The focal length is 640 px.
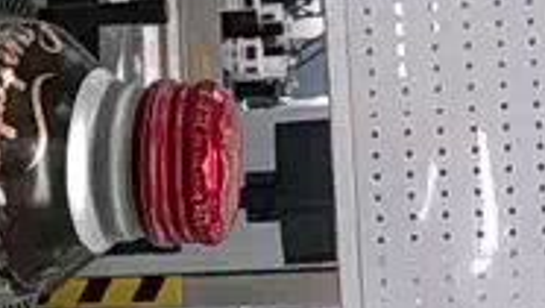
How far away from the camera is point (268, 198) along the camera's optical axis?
4.539ft

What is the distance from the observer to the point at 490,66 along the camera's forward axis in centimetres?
48.7

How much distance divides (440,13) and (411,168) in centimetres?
12.2

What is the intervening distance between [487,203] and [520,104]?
8.0 centimetres

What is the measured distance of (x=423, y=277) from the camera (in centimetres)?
48.0

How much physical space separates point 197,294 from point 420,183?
1753 millimetres

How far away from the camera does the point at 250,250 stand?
7.069 feet

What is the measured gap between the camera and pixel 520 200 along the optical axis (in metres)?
0.482

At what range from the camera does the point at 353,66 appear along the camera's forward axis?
48.9cm

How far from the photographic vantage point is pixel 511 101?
19.11 inches

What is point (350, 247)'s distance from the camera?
1.581ft

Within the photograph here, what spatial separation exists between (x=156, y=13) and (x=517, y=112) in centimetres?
134.2

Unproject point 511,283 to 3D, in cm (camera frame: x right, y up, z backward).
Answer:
(18.0, -9.8, -48.0)

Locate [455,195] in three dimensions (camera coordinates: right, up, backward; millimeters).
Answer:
(139, -31, -483)

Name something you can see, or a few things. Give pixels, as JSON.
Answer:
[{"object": "red cap", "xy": [188, 162]}]
